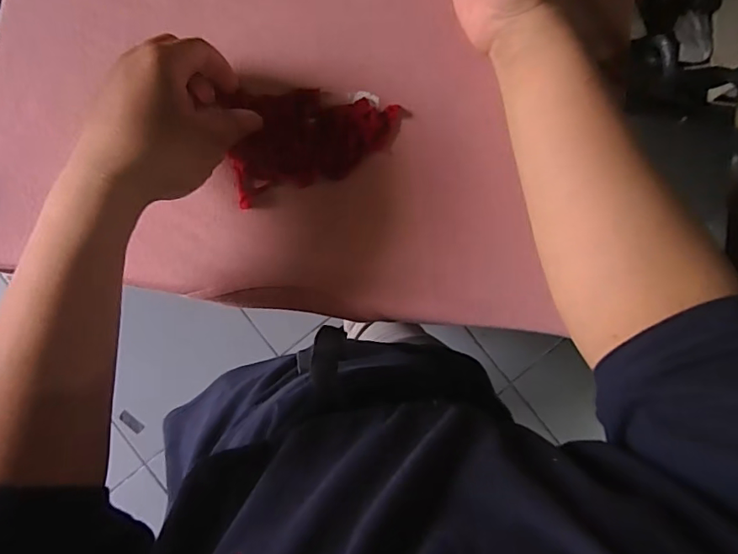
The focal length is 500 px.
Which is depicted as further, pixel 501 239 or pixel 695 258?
pixel 501 239

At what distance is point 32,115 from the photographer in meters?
0.301

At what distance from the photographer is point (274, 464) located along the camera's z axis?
275 mm

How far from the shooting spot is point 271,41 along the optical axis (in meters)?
0.314

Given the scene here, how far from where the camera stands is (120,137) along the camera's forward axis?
226 millimetres

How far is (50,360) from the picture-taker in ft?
0.741

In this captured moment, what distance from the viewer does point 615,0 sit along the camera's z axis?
332 millimetres

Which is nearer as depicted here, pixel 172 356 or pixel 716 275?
pixel 716 275

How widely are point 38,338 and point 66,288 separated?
0.025 meters

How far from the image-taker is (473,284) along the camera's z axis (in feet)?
1.022

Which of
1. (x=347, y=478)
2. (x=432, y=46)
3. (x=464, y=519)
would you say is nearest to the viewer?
(x=464, y=519)

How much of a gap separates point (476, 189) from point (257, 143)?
5.41 inches

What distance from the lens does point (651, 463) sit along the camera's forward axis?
23.8cm

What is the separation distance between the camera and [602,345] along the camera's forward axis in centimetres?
27.8

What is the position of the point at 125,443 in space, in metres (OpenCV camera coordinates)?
(-0.575, 0.392, 1.161)

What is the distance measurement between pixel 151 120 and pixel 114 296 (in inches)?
3.58

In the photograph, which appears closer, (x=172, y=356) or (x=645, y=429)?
(x=645, y=429)

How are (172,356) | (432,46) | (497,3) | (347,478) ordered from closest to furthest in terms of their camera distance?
(347,478) → (497,3) → (432,46) → (172,356)

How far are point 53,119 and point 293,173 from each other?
154 mm

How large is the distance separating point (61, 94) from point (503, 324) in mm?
306

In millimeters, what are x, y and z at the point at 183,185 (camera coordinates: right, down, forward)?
(-96, -47, 256)

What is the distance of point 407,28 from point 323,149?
0.312ft

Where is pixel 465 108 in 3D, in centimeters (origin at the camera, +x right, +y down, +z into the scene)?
(5.9, -10.4, 31.6)
